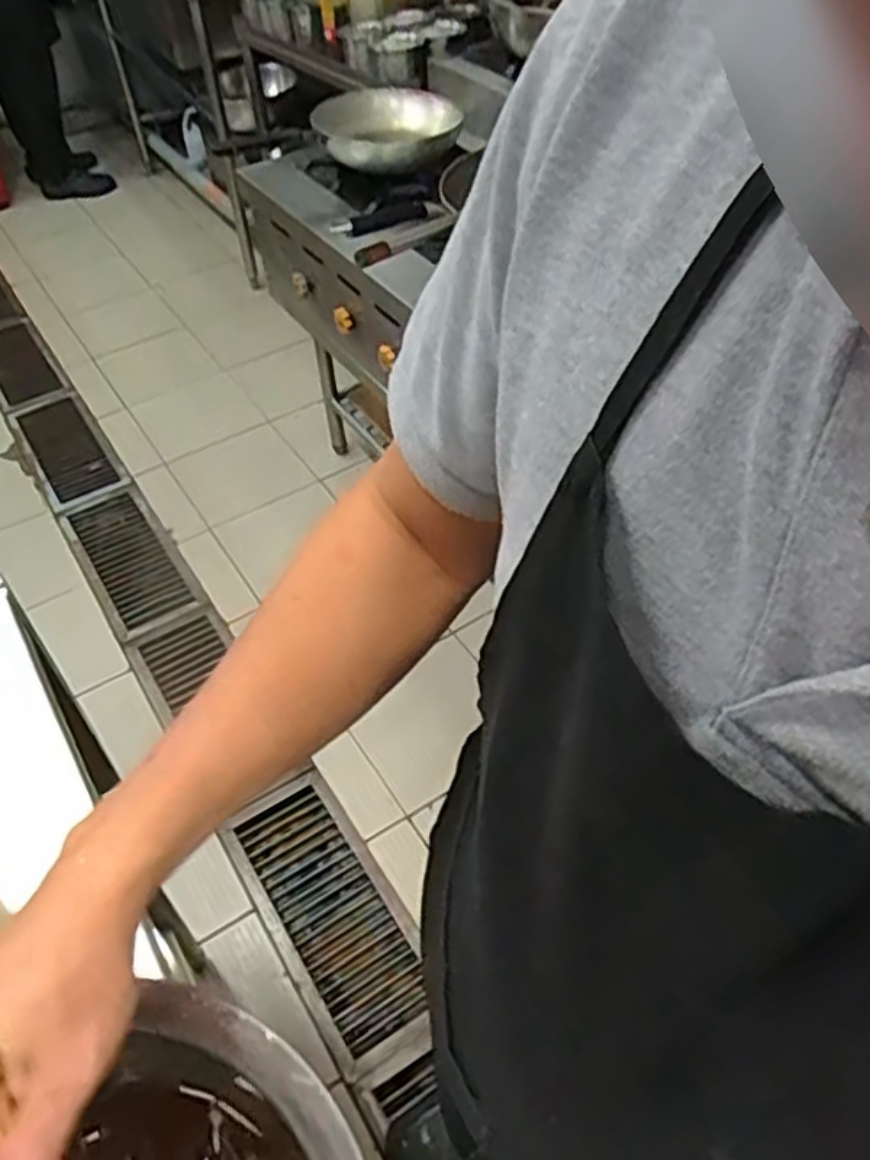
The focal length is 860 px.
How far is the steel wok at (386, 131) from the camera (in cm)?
164.7
